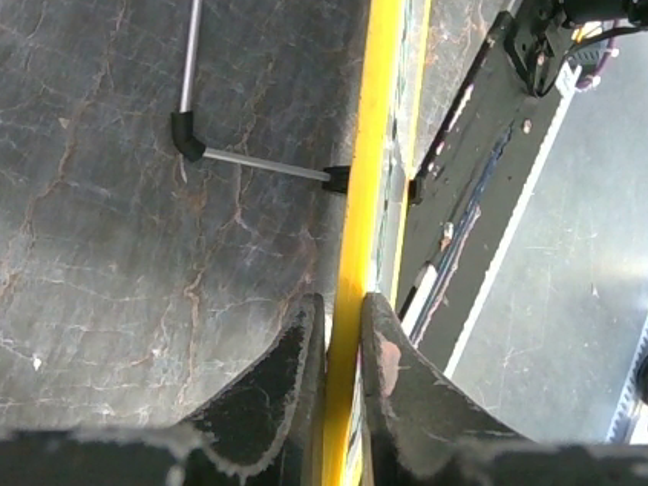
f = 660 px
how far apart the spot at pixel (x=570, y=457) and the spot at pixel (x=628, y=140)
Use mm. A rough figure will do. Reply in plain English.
Straight-line distance, the spot at pixel (x=570, y=457) to the spot at pixel (x=628, y=140): 754 mm.
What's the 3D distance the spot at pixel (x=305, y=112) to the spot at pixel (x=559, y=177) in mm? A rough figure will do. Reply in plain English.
The spot at pixel (x=305, y=112) and the spot at pixel (x=559, y=177) are 320 mm apart.
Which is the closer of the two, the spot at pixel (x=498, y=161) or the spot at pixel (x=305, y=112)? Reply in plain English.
Between the spot at pixel (x=305, y=112) and the spot at pixel (x=498, y=161), the nearer to the camera turns out to be the spot at pixel (x=305, y=112).
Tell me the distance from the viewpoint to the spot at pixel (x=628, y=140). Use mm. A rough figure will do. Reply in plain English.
In camera coordinates, the spot at pixel (x=628, y=140) has a depth of 706 mm.
